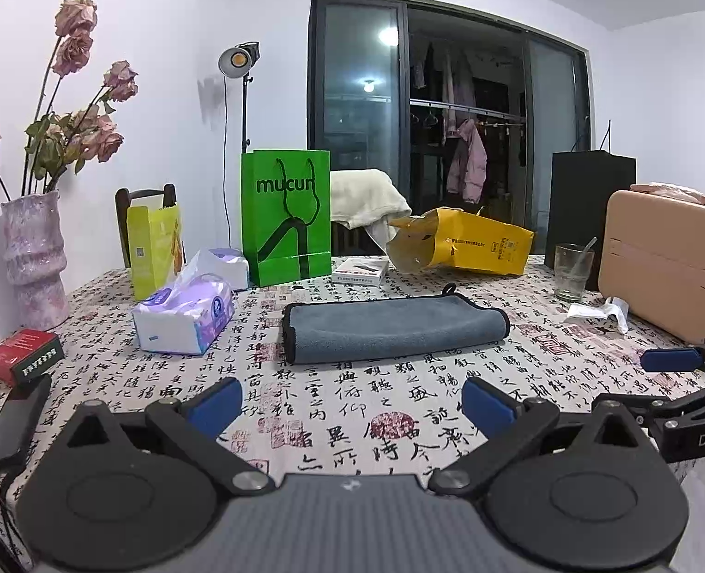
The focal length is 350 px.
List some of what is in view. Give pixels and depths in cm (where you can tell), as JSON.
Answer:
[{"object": "yellow bag", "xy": [466, 241], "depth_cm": 65.8}, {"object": "small white box", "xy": [360, 270], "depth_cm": 71.7}, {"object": "glass", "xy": [573, 271]}, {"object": "green paper bag", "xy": [288, 216], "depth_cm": 67.5}, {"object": "crumpled tissue", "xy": [602, 311], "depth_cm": 49.6}, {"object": "vase", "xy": [34, 260]}]

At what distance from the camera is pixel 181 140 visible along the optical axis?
1.374m

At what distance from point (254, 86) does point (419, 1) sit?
4.513 feet

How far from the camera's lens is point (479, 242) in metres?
0.680

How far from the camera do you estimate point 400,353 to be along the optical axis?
40.7 centimetres

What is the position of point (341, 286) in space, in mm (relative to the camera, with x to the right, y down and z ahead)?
(-21, -1, 686)

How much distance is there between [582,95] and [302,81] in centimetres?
238.1

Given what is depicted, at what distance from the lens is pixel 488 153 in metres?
3.413

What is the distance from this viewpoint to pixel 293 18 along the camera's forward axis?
5.709 feet

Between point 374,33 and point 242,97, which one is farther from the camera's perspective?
point 374,33

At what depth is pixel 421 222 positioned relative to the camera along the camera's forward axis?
64.2 cm

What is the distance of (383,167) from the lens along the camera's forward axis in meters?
2.278

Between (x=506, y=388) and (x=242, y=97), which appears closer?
(x=506, y=388)

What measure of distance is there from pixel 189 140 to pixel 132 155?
613mm

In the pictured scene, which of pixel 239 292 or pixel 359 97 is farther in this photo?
pixel 359 97

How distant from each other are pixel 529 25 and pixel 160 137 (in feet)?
9.071

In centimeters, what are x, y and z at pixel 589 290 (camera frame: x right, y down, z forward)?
(53.9, 0.7, 64.7)

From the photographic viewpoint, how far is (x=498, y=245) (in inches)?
27.88
